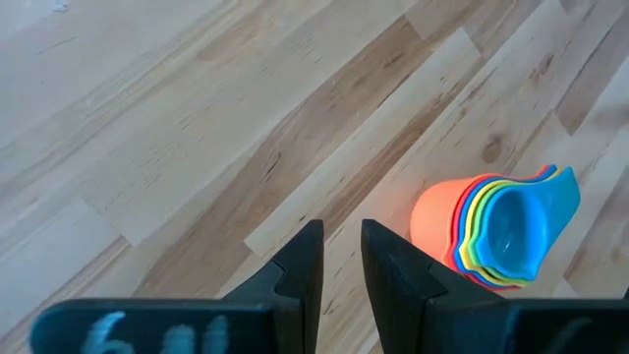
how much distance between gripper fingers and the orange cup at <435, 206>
5.8 in
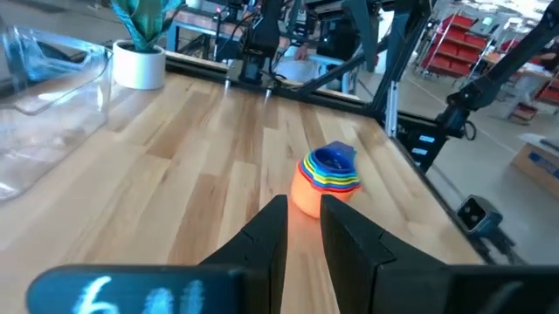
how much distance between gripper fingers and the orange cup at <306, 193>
9.9 in
